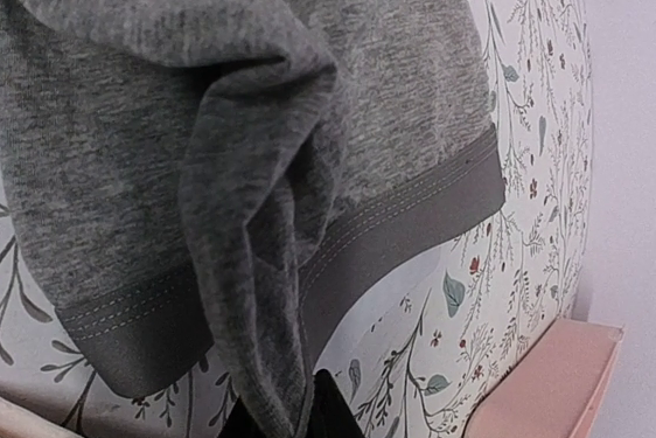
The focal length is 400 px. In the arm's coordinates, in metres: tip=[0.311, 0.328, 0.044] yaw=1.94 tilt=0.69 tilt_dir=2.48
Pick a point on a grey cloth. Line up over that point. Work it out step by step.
Grey cloth: pixel (224, 82)
Spot straight below the gripper: (226, 334)
Gap right in the image ~ -0.012 m
Gap up in the image ~ 0.074 m
Image right, in the arm's axes = (cos(yaw), sin(yaw)) = (cos(1.94), sin(1.94)) = (-0.361, 0.933)
Image up, in the arm's axes = (-sin(yaw), cos(yaw)) = (-0.933, -0.361)
Move = gap right * image right + gap up * image up = -0.012 * (-0.361, 0.933) + 0.074 * (-0.933, -0.361) = (-0.065, -0.038) m
Target = tip + move = (0.311, 0.328) + (-0.065, -0.038) = (0.246, 0.290) m
Length of the move = sqrt((-0.065)**2 + (-0.038)**2) = 0.075 m
Lined up before moving (within 0.02 m)? 0.075 >= 0.02, so no
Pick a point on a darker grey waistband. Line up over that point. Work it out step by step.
Darker grey waistband: pixel (140, 335)
Spot straight below the gripper: (226, 334)
Gap right in the image ~ -0.030 m
Gap up in the image ~ 0.013 m
Image right, in the arm's axes = (cos(yaw), sin(yaw)) = (cos(1.94), sin(1.94)) = (-0.361, 0.933)
Image up, in the arm's axes = (-sin(yaw), cos(yaw)) = (-0.933, -0.361)
Move = gap right * image right + gap up * image up = -0.030 * (-0.361, 0.933) + 0.013 * (-0.933, -0.361) = (-0.001, -0.033) m
Target = tip + move = (0.311, 0.328) + (-0.001, -0.033) = (0.310, 0.295) m
Length of the move = sqrt((-0.001)**2 + (-0.033)**2) = 0.033 m
Lined up before moving (within 0.02 m)? 0.033 >= 0.02, so no
